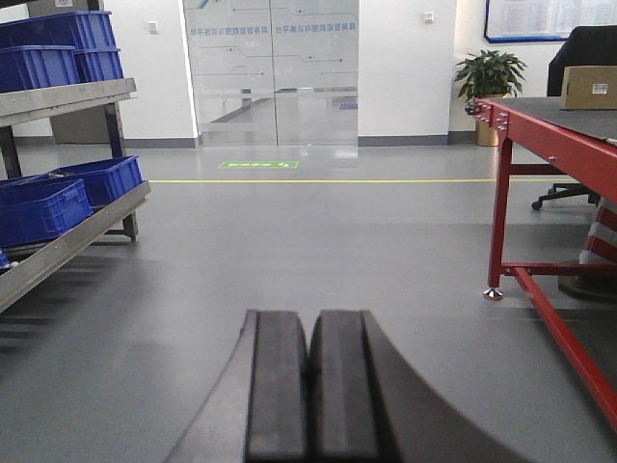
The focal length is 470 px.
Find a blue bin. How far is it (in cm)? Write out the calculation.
Position in the image: (31, 67)
Edge pixels: (35, 45), (40, 87)
Size in pixels = √((40 − 35)² + (87 − 45)²) = 42 px
Physical size ≈ 14.6 cm
Distance = focal length × physical size ÷ size in pixels = 470 × 14.6 ÷ 42 = 163.4 cm
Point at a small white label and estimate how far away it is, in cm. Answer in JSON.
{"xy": [601, 89], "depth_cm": 171.4}
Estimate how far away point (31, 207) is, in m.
1.805
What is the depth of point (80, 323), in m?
1.892
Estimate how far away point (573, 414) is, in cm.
134.0
